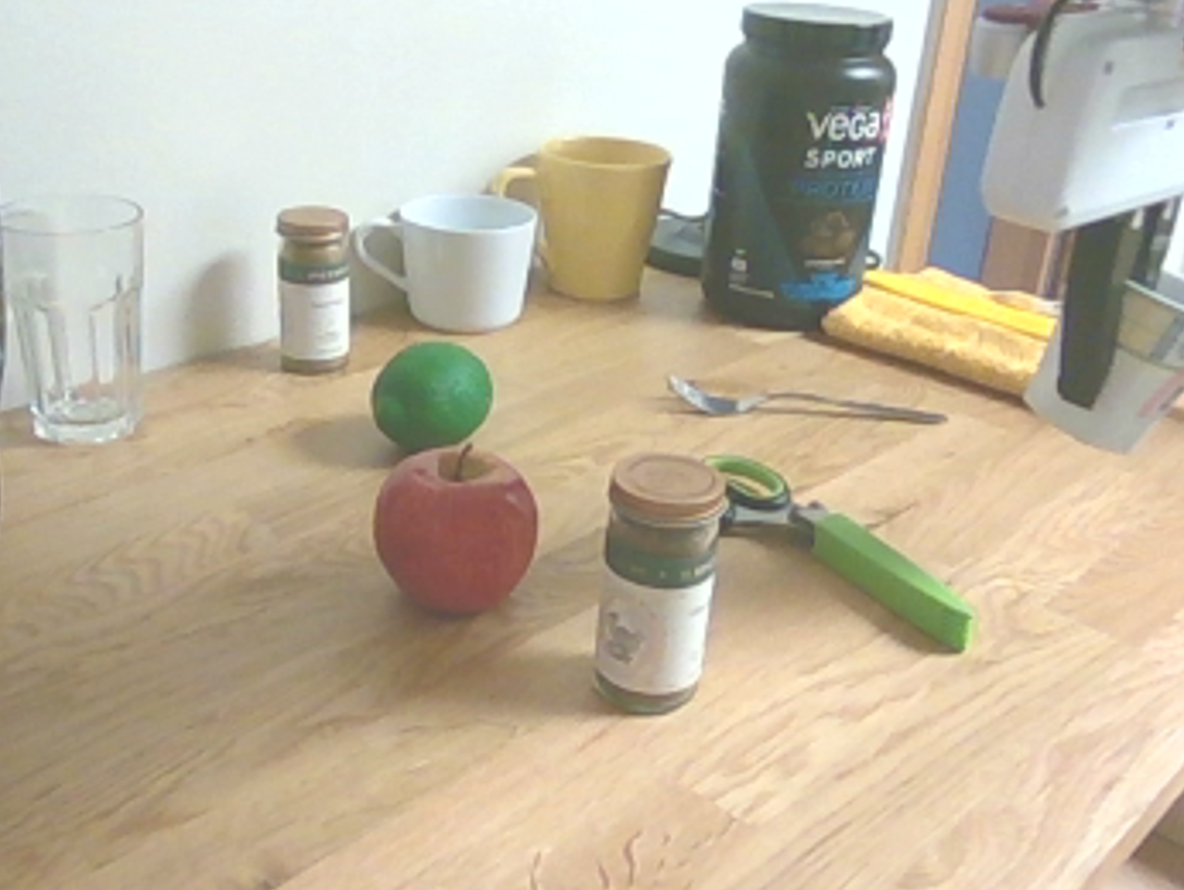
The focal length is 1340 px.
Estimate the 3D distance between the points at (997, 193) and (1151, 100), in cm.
7.4
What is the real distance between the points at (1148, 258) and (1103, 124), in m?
0.106
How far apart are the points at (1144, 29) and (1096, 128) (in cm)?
4.1
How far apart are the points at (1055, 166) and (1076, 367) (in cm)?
14.6
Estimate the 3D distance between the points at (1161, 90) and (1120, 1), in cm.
4.5
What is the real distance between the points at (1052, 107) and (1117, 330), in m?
0.142
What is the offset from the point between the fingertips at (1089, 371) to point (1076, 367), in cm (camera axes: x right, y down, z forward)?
-0.8, -0.1, -0.4
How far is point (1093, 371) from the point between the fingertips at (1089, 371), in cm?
1.1
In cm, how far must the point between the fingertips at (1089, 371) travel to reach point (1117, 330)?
3.0
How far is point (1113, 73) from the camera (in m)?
0.509
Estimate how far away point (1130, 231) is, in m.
0.579
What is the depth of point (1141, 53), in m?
0.516
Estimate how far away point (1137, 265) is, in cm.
59.5
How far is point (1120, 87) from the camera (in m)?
0.521
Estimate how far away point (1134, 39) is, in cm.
50.9
